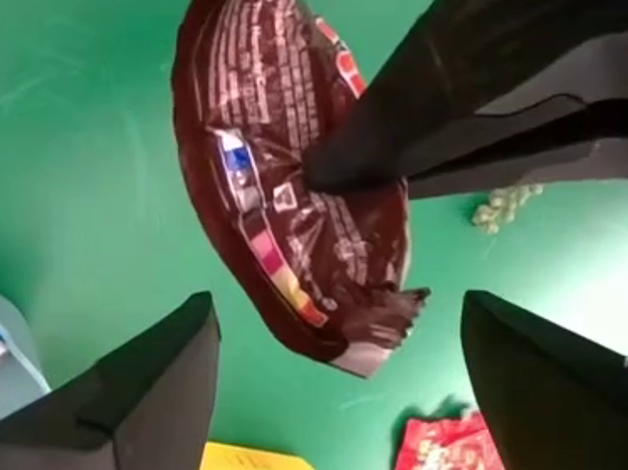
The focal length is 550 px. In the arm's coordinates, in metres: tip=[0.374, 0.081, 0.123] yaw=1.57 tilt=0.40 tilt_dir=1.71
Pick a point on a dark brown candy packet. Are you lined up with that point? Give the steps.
Dark brown candy packet: pixel (284, 185)
Spot straight below the gripper: (336, 327)
Offset right in the picture ~ -0.004 m
Offset up in the picture ~ 0.026 m
Picture right, in the arm's axes = (cos(yaw), sin(yaw)) = (cos(1.57), sin(1.57)) = (0.001, 1.000)
Picture up, in the arm's axes = (-sin(yaw), cos(yaw)) = (-1.000, 0.001)
Move = offset right * picture right + offset up * picture up = -0.004 * (0.001, 1.000) + 0.026 * (-1.000, 0.001) = (-0.026, -0.004) m
Goal = tip + move = (0.374, 0.081) + (-0.026, -0.004) = (0.348, 0.077) m
Distance to move = sqrt((-0.026)**2 + (-0.004)**2) = 0.026 m
Lined up (within 0.02 m)? 0.026 >= 0.02, so no
